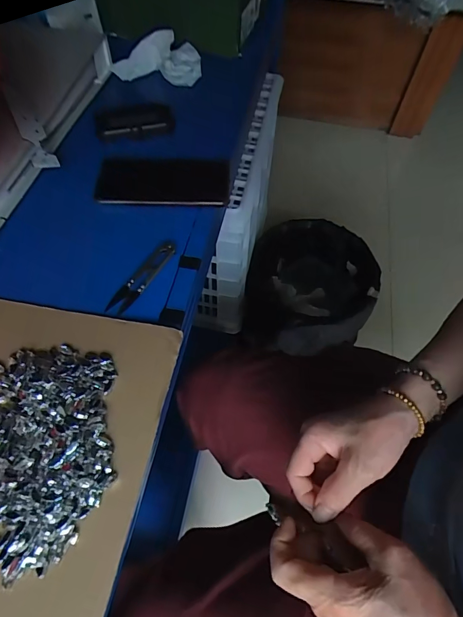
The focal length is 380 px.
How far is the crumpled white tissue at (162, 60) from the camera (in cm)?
60.2
